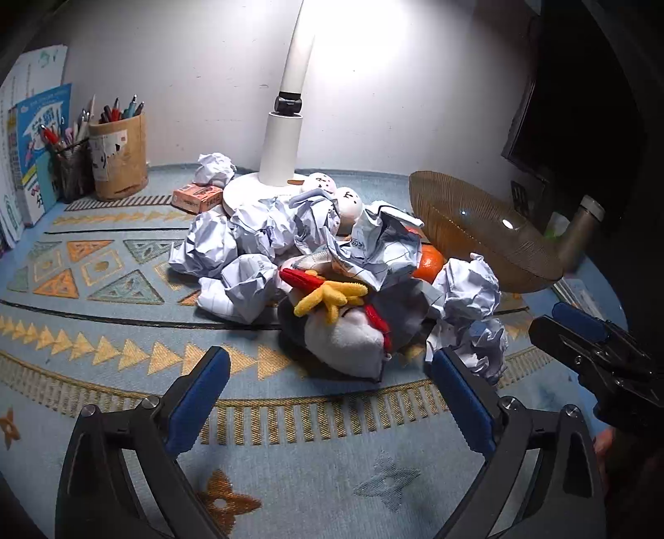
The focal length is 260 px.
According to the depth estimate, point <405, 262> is 139mm from the camera.
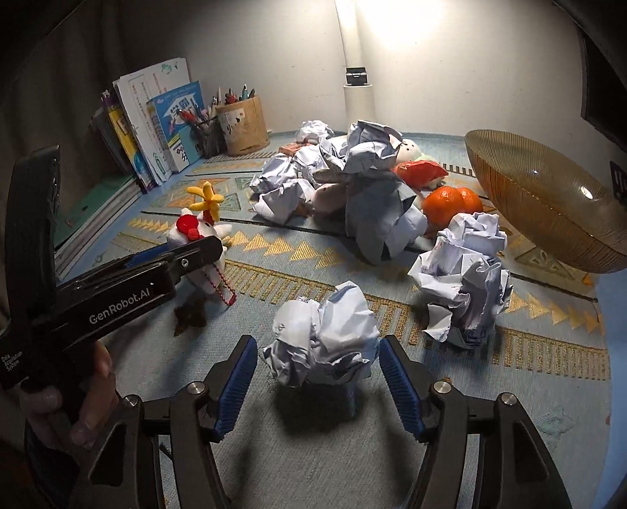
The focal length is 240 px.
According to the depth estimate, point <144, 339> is 176mm from the camera.
